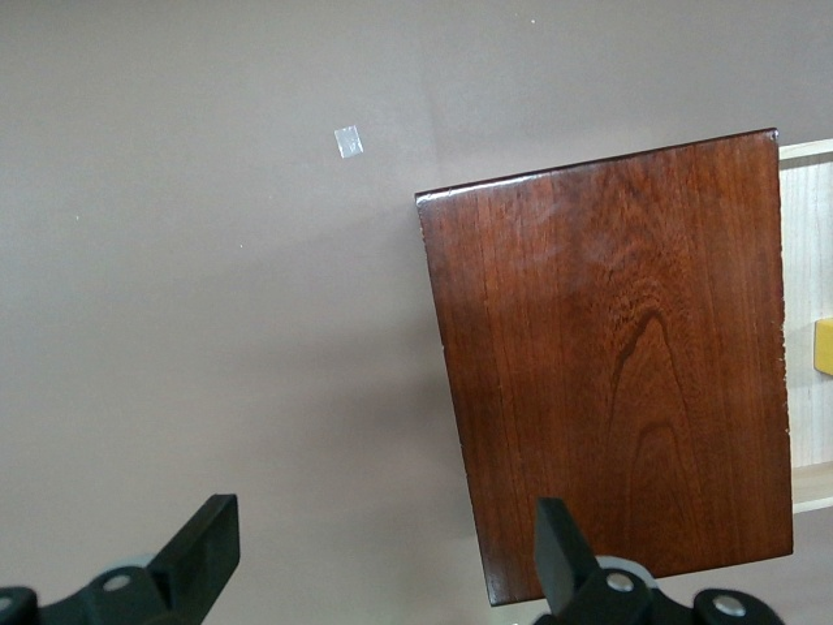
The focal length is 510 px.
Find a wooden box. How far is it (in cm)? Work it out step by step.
Location: (611, 366)
Endpoints: (453, 400), (782, 341)
Size in the image = √((782 - 453)² + (400 - 341)²) = 334 px
Real size ≈ 25.1 cm
Depth = focal length × real size / size in the image = 510 × 25.1 / 334 = 38.3 cm
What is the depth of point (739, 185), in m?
0.35
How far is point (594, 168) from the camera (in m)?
0.35
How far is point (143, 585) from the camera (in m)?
0.11
